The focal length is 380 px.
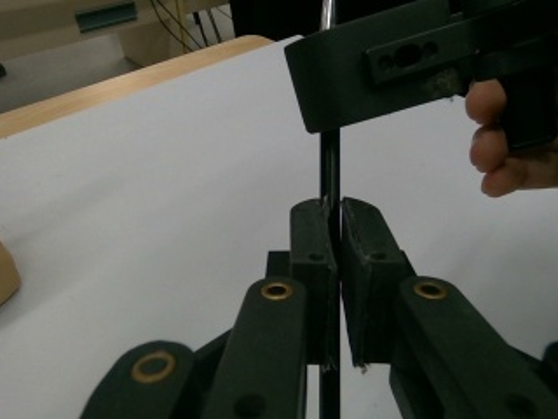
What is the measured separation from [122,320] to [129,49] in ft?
6.561

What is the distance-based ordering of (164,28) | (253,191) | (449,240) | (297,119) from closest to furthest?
(449,240)
(253,191)
(297,119)
(164,28)

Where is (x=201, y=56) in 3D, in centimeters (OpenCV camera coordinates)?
(-11.2, -22.2, 55.4)

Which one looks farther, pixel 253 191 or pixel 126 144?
pixel 126 144

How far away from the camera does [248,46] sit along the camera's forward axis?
1.915ft

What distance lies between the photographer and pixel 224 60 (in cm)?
54.3

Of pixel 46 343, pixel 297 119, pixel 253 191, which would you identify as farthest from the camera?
pixel 297 119

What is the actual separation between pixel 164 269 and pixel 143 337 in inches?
1.90

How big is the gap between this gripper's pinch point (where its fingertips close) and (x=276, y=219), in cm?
17.3

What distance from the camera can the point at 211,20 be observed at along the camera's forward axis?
1715 mm

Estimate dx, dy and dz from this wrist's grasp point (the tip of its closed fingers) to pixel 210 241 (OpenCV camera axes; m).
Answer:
(-0.062, 0.015, 0.157)

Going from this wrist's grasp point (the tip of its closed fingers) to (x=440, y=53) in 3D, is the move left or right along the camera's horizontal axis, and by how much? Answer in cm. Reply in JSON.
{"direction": "right", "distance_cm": 2.4}

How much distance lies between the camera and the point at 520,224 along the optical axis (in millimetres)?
277

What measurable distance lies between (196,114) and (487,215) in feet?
0.953

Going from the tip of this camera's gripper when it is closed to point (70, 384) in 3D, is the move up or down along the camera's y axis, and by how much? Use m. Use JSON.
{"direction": "down", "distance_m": 0.084}

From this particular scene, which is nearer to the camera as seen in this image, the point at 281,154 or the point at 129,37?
the point at 281,154

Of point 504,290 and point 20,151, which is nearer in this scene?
point 504,290

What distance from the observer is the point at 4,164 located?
335mm

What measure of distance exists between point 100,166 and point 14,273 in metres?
0.123

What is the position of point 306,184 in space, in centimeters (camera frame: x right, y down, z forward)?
(2.3, -2.1, 31.4)

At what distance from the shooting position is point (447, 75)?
9.3 centimetres

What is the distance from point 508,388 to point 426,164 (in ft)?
1.022

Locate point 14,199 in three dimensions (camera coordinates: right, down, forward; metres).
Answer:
(-0.208, -0.008, 0.304)

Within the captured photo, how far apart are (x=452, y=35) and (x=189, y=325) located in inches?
7.80

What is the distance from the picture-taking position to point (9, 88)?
68.05 inches

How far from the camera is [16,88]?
68.08 inches

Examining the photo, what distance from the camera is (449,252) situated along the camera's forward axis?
0.259 metres
